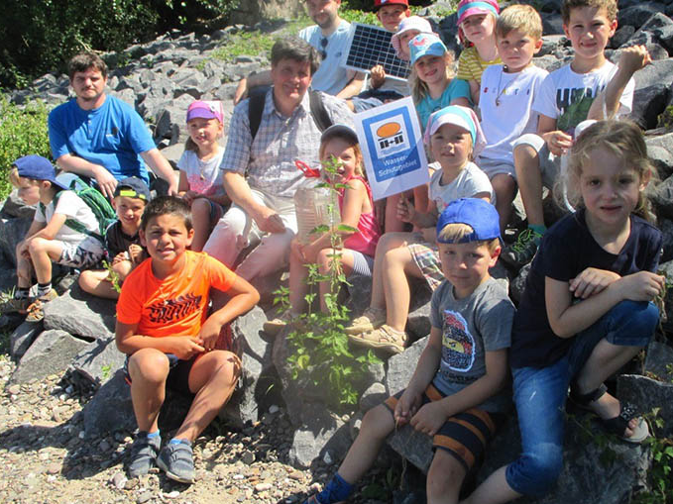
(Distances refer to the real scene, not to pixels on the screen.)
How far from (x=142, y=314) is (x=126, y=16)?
1096cm

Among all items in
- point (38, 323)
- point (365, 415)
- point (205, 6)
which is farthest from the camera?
point (205, 6)

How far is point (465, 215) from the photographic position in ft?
9.75

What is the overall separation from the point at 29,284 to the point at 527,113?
3.79m

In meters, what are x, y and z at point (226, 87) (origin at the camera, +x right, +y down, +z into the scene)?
(-1.33, -2.00, 8.74)

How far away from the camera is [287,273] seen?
466 centimetres

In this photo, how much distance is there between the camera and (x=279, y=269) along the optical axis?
4.64 meters

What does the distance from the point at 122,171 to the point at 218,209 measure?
1243 millimetres

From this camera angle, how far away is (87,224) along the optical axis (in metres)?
5.42

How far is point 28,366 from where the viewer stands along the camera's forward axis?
195 inches

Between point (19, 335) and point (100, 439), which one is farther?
point (19, 335)

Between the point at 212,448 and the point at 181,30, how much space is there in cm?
1234

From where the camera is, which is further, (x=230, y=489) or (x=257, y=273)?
(x=257, y=273)

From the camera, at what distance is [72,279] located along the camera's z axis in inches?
219

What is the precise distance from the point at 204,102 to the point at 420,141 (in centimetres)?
196

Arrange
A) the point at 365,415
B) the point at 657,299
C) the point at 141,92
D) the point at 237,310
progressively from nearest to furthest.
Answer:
the point at 657,299 < the point at 365,415 < the point at 237,310 < the point at 141,92

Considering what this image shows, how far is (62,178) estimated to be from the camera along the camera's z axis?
217 inches

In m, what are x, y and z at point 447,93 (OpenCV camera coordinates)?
(0.73, -1.04, 4.64)

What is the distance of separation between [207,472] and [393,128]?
2.08m

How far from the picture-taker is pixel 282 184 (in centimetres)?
464

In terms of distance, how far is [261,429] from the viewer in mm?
4014

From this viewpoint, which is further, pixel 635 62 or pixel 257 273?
pixel 257 273

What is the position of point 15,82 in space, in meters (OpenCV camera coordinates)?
(-5.66, -3.00, 12.95)
